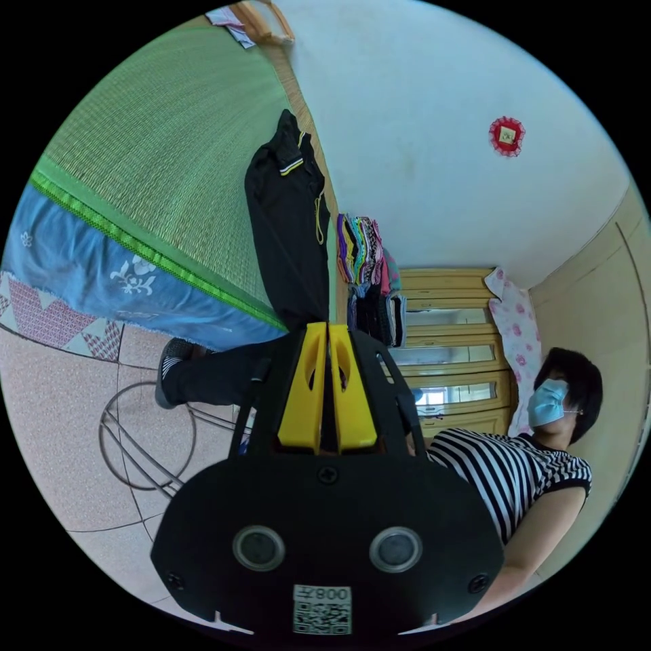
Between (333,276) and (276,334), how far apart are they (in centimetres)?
75.7

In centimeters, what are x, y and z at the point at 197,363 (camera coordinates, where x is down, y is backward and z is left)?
(10.4, -49.7, 40.4)

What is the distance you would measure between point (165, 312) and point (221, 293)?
0.116m

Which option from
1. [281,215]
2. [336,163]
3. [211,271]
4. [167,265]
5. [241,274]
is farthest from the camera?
[336,163]

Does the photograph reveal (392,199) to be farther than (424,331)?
No

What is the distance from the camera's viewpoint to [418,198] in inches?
45.71

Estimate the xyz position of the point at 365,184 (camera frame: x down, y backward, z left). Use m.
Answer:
(-1.031, -1.106, -0.258)

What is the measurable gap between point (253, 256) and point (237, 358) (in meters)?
0.274

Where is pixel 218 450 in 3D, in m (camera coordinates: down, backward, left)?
(0.775, -0.943, 0.710)

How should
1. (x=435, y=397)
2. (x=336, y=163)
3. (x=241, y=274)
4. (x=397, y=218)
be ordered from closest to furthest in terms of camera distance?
(x=241, y=274) → (x=336, y=163) → (x=397, y=218) → (x=435, y=397)

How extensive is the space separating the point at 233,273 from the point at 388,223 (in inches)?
63.21

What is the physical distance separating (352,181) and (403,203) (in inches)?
17.53

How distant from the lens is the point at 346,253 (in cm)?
125.0

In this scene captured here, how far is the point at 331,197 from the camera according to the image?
1098 mm

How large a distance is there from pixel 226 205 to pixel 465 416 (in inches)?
95.23

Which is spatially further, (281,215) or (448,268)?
(448,268)

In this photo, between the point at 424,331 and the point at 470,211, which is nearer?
the point at 470,211

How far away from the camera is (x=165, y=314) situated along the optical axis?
257 millimetres

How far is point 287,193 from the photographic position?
450 mm

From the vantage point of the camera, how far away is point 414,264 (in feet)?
6.688

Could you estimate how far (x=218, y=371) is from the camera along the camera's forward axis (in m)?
0.459

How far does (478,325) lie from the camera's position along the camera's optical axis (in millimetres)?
1771

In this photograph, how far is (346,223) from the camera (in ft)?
4.188
